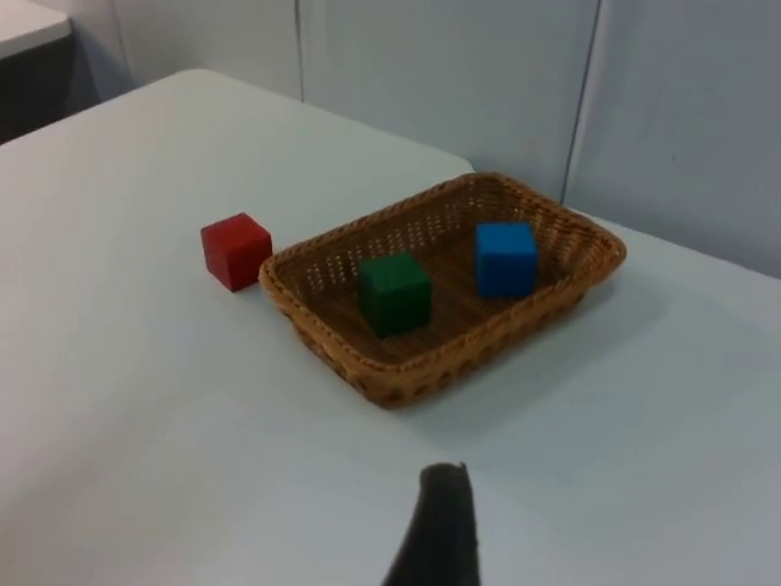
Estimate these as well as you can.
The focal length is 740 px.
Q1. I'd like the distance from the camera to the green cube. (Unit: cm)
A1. 61.5 cm.

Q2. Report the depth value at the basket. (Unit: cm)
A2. 54.2 cm.

